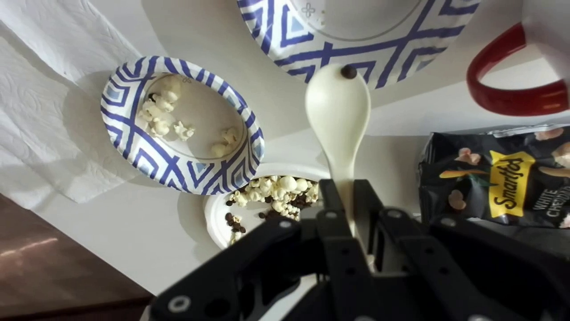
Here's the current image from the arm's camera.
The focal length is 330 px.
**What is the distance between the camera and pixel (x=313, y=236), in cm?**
Maybe 12.1 cm.

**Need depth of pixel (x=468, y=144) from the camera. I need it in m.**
It's roughly 0.268 m from the lens.

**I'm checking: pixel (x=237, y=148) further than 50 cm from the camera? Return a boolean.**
False

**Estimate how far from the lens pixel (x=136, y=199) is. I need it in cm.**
Close to 43.5 cm.

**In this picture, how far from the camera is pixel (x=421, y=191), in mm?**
Approximately 314 mm.

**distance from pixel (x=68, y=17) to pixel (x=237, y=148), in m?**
Around 0.180 m.

